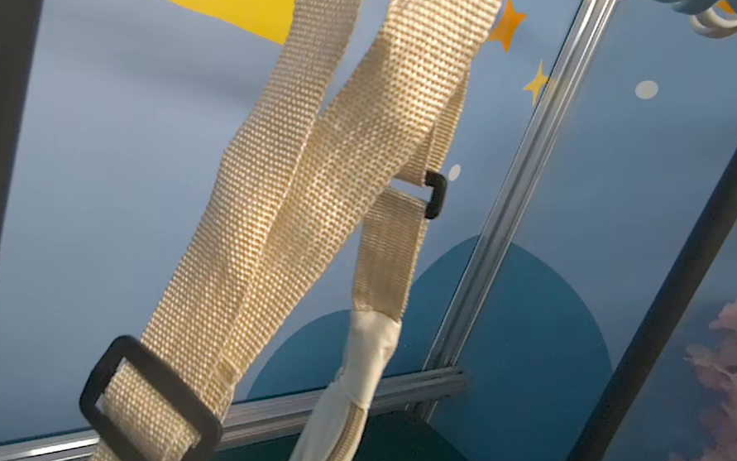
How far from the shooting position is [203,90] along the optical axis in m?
0.479

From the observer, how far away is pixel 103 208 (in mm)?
451

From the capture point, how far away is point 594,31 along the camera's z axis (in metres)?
0.911

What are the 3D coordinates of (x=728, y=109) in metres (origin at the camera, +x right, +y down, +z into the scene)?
(0.438, -0.149, 0.837)

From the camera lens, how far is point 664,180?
872mm

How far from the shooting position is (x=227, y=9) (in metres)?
0.463

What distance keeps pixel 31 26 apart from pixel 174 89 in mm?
380

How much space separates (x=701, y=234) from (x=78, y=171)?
1.697ft

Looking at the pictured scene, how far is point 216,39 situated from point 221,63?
0.071 ft

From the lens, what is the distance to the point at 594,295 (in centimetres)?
91.6

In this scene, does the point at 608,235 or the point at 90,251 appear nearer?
the point at 90,251

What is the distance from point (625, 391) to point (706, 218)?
15.3 centimetres

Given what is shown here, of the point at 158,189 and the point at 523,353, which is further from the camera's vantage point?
the point at 523,353

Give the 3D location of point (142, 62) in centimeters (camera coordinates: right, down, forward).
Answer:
(-18.5, -12.8, 42.3)

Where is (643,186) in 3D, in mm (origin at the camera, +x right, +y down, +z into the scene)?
(361, -60, 886)

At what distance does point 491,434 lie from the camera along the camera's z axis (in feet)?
3.245

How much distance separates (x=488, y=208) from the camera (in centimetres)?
96.0

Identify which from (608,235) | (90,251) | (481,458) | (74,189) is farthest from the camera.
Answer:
(481,458)

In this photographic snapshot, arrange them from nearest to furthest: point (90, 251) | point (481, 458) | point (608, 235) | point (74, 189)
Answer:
1. point (74, 189)
2. point (90, 251)
3. point (608, 235)
4. point (481, 458)

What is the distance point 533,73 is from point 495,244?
0.836 ft

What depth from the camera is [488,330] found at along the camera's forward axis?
100.1cm

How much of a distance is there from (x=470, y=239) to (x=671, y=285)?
420mm
